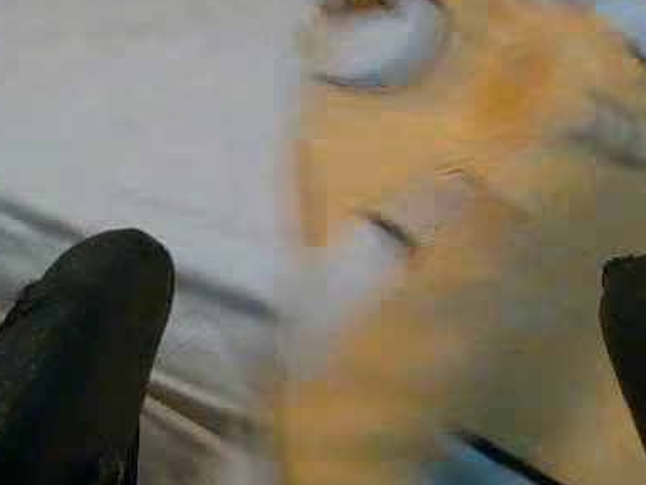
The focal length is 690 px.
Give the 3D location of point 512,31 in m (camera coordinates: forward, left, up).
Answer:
(0.389, -0.109, 0.121)

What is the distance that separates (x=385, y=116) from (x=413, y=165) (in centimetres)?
5.1

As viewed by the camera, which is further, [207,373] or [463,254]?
[207,373]

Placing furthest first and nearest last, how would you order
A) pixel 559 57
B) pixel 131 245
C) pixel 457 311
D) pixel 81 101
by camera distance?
pixel 81 101 > pixel 559 57 > pixel 457 311 > pixel 131 245

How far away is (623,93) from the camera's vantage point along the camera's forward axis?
29.0 centimetres

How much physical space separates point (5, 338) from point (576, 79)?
0.276 m

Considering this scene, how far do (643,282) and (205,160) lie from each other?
0.422 meters

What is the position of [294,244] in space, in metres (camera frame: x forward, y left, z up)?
(0.399, 0.016, -0.001)

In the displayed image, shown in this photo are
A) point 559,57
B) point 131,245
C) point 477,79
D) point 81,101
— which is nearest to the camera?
point 131,245

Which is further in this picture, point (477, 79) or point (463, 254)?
point (477, 79)

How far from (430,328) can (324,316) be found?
6.6cm

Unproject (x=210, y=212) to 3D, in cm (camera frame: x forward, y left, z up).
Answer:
(44.1, 7.1, 1.9)

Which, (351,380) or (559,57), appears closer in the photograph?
(351,380)

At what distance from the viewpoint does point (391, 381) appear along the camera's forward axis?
9.68 inches

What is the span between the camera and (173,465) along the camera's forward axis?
46.6 centimetres

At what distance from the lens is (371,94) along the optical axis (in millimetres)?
410

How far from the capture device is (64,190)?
49.8 centimetres

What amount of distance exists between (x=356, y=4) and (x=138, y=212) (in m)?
0.212

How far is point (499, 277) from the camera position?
0.801 feet

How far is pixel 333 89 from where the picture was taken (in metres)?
0.424

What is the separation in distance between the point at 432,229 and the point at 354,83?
0.602 feet

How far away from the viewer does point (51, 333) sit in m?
0.072

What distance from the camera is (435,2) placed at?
44.0 cm
